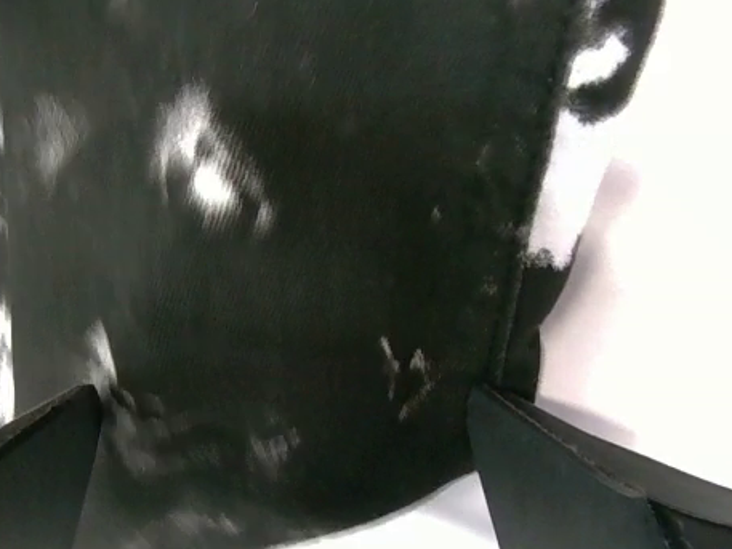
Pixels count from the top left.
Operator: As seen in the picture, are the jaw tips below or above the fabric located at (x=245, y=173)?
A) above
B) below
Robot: B
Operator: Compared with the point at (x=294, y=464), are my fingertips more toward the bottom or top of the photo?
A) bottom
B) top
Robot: B
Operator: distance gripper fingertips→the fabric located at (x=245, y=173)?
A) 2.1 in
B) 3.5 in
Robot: A
